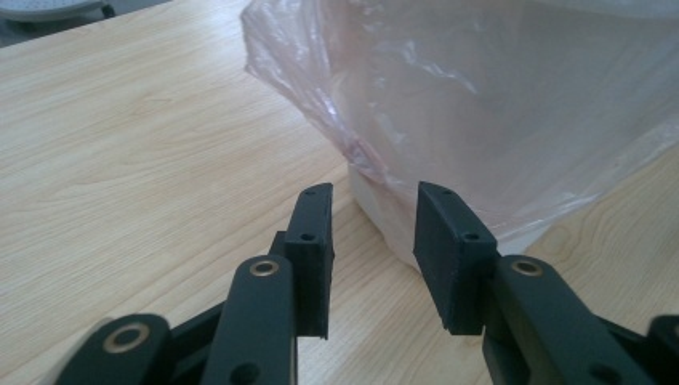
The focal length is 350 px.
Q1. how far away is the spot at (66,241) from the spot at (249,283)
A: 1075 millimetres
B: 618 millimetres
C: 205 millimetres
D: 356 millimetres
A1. C

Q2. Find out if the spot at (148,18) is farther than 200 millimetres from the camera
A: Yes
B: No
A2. A

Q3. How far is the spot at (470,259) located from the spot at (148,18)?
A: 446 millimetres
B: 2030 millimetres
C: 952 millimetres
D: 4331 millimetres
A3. A

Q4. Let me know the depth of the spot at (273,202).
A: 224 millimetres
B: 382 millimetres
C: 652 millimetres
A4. A

